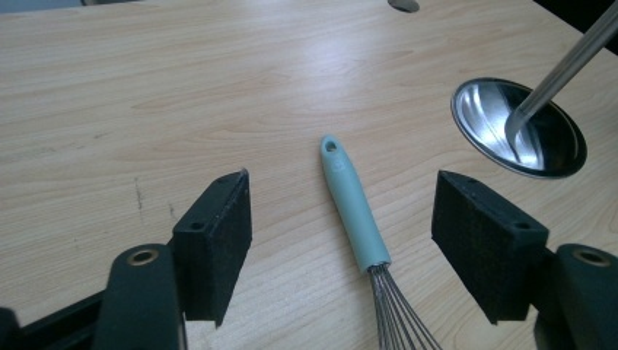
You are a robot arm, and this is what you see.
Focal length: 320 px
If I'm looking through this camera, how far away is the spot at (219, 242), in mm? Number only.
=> 74
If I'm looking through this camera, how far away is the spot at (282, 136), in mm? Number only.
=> 292
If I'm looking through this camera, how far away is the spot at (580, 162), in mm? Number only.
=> 318
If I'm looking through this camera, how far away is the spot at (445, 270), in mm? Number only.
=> 236
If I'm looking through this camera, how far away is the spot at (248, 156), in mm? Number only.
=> 273
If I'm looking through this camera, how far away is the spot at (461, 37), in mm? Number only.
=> 433
